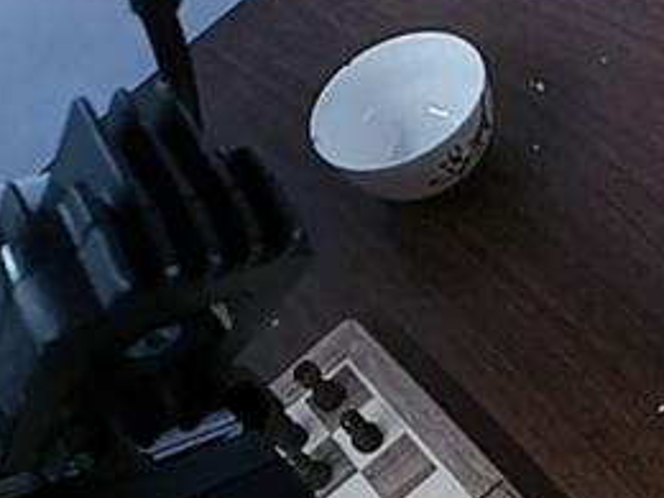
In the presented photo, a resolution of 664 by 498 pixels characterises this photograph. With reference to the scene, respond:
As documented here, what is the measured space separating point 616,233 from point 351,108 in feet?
0.644

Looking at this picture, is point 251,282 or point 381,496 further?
point 381,496

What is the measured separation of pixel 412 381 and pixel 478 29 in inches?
12.12

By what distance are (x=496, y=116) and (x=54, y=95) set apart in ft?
1.537

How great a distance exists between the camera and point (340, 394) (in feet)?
1.514

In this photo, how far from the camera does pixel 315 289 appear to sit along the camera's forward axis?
1.822ft

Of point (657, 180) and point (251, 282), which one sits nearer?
point (251, 282)

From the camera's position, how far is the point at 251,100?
712 millimetres

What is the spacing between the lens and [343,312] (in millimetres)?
531

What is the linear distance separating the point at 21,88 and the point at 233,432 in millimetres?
728

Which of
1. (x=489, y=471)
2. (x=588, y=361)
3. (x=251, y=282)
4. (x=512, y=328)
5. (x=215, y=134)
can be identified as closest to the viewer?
(x=251, y=282)

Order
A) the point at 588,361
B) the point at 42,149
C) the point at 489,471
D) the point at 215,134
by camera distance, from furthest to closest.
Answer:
1. the point at 42,149
2. the point at 215,134
3. the point at 588,361
4. the point at 489,471

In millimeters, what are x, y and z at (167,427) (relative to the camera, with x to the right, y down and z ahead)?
(-31, 34, 162)

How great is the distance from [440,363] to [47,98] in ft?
1.755

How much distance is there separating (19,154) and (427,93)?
1.535ft

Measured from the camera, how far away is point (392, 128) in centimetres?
58.1

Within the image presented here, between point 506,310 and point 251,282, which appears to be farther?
point 506,310

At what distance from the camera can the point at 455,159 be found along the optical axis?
1.656ft

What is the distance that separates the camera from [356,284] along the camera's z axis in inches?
21.31

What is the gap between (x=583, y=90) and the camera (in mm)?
551

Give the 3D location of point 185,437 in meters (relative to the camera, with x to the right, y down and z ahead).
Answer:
(-0.028, 0.036, 0.162)

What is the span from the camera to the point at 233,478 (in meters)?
0.150

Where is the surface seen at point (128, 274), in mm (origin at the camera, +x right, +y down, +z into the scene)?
(-21, 3, 90)
